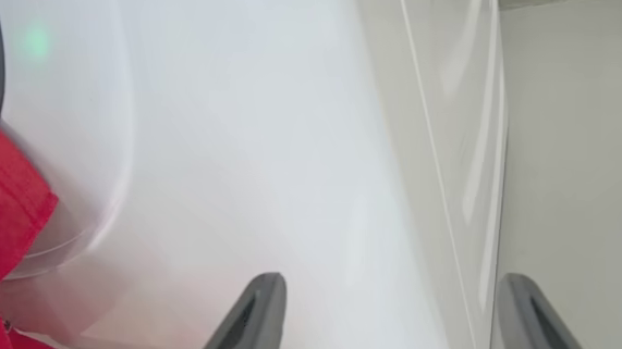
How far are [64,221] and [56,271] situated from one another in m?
0.039

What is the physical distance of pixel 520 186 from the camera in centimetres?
55.9

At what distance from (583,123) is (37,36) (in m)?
0.573

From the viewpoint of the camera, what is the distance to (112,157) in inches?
9.84

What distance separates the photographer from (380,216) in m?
0.211

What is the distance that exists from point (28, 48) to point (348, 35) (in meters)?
0.144

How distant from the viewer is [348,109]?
180mm

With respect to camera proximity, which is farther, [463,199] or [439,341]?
[463,199]

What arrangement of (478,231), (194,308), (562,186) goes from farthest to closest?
(562,186), (478,231), (194,308)

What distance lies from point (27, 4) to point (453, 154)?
204 millimetres

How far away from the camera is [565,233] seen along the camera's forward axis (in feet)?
1.625

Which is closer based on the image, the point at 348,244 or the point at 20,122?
the point at 348,244

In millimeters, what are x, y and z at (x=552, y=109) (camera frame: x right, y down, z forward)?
(301, -81, 638)

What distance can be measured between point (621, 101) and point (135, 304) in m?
0.582

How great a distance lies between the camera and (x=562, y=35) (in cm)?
75.0

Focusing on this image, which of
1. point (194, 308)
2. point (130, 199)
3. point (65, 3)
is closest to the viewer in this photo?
point (65, 3)

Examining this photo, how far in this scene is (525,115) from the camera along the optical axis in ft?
2.121

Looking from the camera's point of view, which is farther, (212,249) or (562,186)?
(562,186)

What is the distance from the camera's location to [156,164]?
0.752ft

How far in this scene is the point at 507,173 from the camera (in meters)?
0.583

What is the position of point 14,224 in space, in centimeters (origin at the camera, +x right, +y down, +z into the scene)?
(-14.8, 2.6, 28.3)

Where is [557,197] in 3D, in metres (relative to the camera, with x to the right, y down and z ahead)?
(0.258, 0.024, 0.534)

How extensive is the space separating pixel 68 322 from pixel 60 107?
0.607 ft
